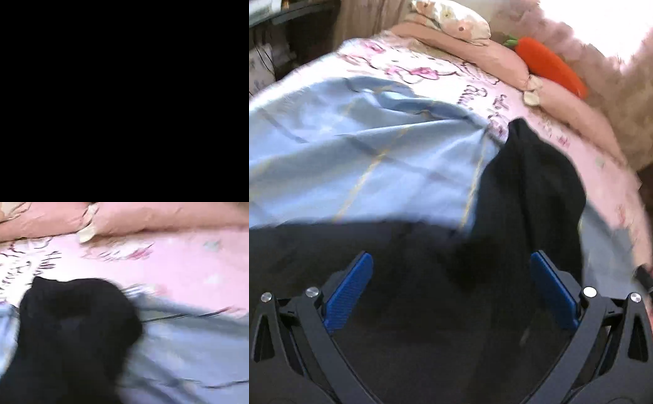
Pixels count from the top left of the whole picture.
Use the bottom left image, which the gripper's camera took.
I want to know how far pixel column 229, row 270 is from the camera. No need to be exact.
Approximately 0.56m.
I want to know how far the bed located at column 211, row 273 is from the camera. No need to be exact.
Approximately 0.55m.
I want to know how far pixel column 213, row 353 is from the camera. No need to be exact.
Approximately 0.35m.
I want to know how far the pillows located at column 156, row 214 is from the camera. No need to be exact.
Approximately 0.73m.
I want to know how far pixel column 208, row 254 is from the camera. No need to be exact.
Approximately 0.63m.
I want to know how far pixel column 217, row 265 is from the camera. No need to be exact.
Approximately 0.58m.
